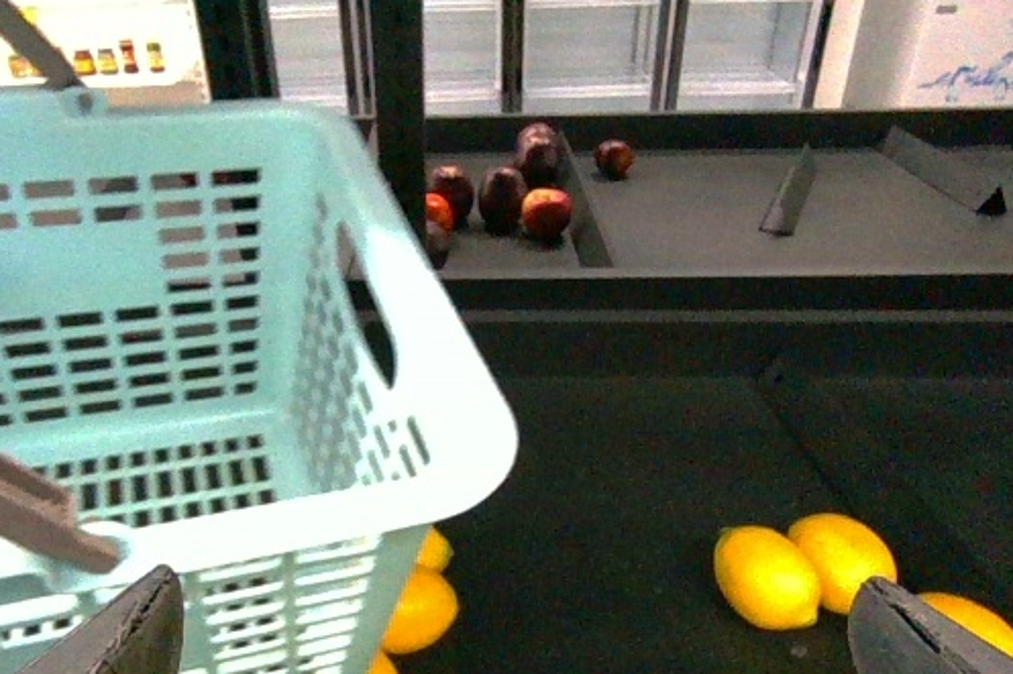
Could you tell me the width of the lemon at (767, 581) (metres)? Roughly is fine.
0.07

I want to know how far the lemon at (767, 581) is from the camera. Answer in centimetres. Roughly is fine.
58

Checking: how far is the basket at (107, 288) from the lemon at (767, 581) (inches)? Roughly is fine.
19

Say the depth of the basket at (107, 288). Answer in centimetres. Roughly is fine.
43

